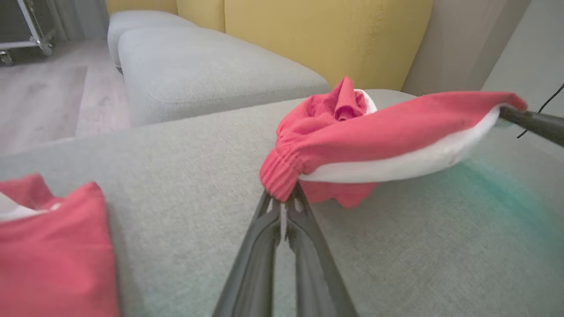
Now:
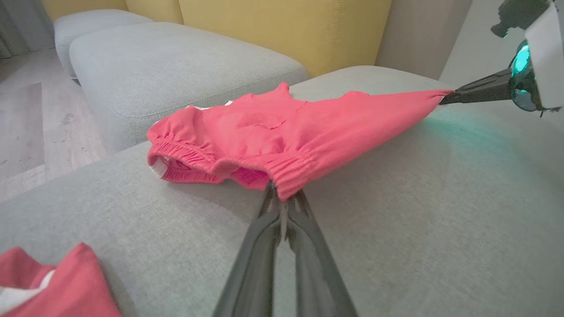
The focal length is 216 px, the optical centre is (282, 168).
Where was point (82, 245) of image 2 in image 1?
[93, 183]
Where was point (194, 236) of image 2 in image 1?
[194, 198]
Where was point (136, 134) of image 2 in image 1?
[162, 117]
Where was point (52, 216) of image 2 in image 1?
[73, 162]
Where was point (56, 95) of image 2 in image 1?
[98, 79]
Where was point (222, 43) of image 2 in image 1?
[257, 52]
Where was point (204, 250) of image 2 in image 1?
[201, 212]
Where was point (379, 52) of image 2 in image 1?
[406, 81]
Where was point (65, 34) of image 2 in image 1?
[118, 26]
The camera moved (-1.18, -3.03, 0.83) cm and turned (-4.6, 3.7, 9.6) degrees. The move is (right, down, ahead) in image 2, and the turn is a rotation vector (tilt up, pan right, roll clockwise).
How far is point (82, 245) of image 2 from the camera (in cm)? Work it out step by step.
Same point in image 1: (93, 183)
Lens distortion: too large to triangulate
Depth: about 14.6 cm
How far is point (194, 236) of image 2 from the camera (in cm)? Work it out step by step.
Same point in image 1: (194, 198)
Lens distortion: small
Without the rotation = (194, 198) rotated by (4.6, -3.7, -9.6) degrees = (183, 197)
Shift in y = 197 - 236 = -39 px
Pixels from centre = 197 - 168 = 29 px
Depth = (focal length * move down - pixels from centre * move ahead) / shift = (216 * (-3.03) - 29 * 0.83) / (-39) = (-654.48 - 24.07) / (-39) = -678.55 / (-39) = 17.4 cm
